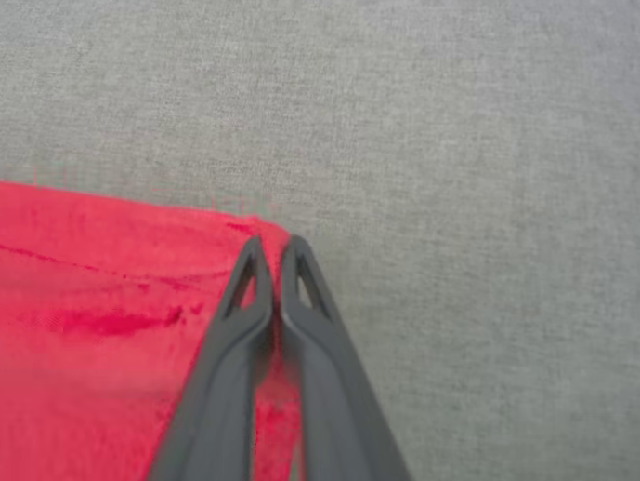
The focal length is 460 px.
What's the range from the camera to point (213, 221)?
roughly 176 millimeters

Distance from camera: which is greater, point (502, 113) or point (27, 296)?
point (502, 113)

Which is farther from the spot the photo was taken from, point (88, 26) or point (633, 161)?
point (88, 26)

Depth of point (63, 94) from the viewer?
roughly 220 millimeters

